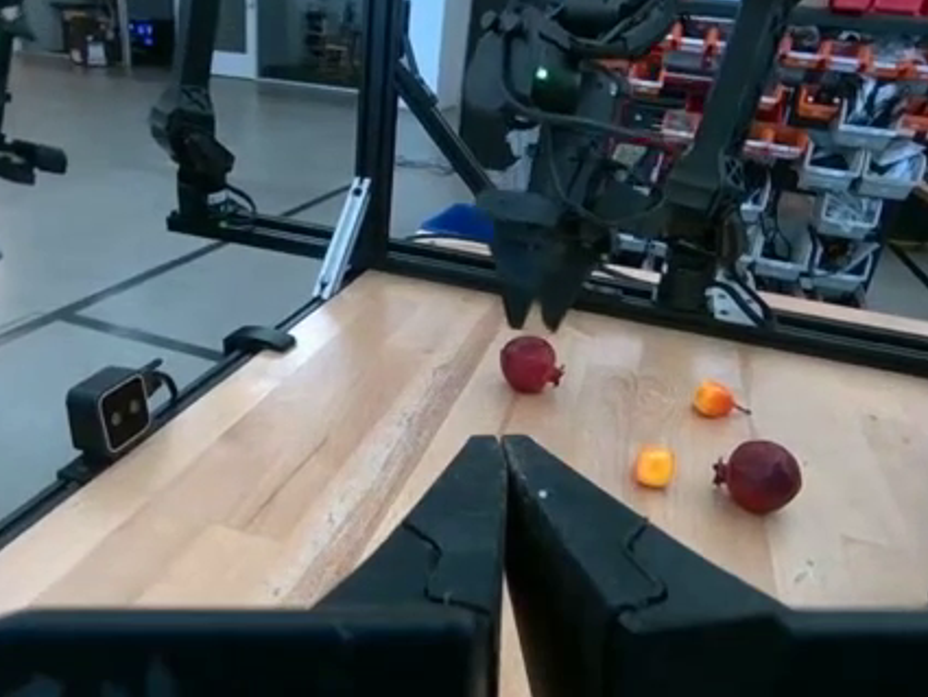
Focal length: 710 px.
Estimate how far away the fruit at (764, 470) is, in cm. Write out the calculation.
Physical size ≈ 4.8 cm
Opposite edges: (734, 501), (785, 450)
Size in pixels = sqrt((785 - 734)^2 + (501 - 450)^2) = 72 px
Depth = focal length * physical size / size in pixels = 710 * 4.8 / 72 = 47.3 cm
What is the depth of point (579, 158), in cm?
53.5
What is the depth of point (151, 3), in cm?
492.5
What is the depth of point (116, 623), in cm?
3.5
